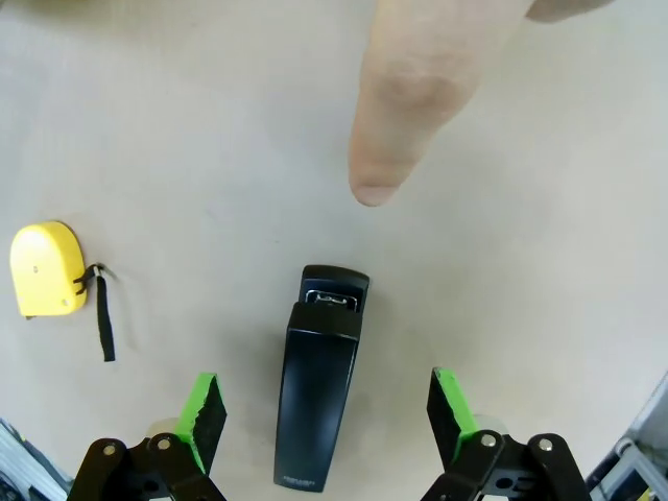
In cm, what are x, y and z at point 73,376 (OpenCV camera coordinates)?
(-22.5, 10.1, 27.7)

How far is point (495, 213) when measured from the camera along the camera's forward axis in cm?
16.9

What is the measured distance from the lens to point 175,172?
0.205 m

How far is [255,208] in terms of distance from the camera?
0.198 metres

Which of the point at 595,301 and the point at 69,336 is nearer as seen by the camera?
the point at 595,301

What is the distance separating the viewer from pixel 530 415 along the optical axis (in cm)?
18.7

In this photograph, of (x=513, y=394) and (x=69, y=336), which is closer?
(x=513, y=394)

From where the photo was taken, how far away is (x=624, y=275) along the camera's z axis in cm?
15.7

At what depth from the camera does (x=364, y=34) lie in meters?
0.163

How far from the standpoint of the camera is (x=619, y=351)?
166mm

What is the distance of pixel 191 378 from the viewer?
236 mm

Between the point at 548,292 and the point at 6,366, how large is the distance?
517mm

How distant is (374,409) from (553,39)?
223 millimetres

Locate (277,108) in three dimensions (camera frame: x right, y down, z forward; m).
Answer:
(-0.025, -0.079, 0.183)

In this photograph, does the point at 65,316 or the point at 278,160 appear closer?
the point at 278,160

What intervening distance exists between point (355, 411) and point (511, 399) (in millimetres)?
91

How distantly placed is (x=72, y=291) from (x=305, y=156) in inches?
7.06

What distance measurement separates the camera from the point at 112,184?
0.219 meters

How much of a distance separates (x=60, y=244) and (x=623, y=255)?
13.32 inches

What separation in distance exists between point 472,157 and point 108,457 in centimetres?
18.3

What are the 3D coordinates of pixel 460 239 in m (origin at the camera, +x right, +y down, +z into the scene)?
(0.065, -0.011, 0.176)
